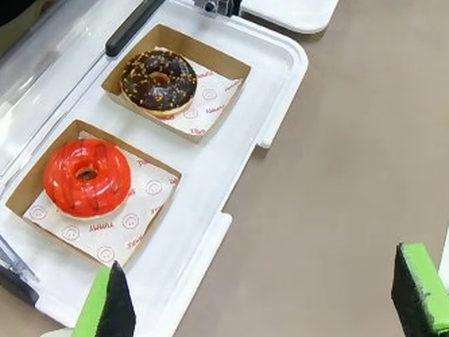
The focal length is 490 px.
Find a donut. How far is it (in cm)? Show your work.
Position in the image: (88, 175)
Opposite edges: (43, 178), (130, 178)
Apparent size = 130 - 43 = 87 px
Physical size: about 9.3 cm
Distance from the camera = focal length * physical size / apparent size = 490 * 9.3 / 87 = 52.4 cm
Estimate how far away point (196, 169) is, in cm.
54.5
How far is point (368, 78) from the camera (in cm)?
67.6
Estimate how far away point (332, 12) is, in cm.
70.3
